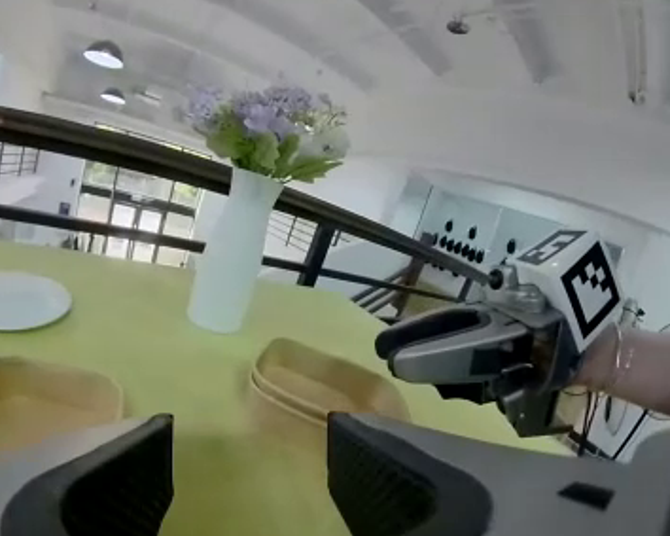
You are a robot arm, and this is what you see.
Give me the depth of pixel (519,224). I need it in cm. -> 478.3 cm.
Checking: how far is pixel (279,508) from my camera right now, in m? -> 0.176 m.
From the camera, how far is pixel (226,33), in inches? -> 130.6 in.
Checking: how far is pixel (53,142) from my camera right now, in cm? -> 39.0 cm.
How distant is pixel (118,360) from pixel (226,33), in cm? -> 488.0 cm.
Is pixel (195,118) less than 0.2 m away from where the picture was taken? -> Nope.
